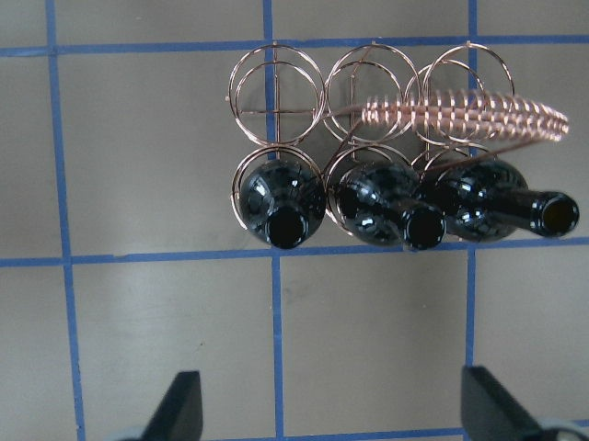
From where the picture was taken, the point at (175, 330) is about 51.5 cm away.
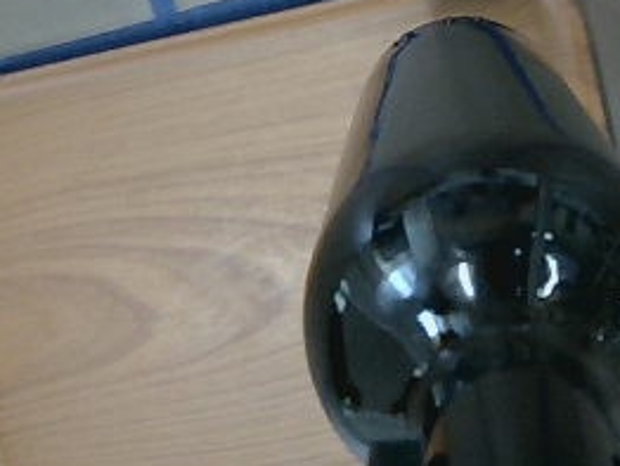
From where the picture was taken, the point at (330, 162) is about 45.8 cm away.
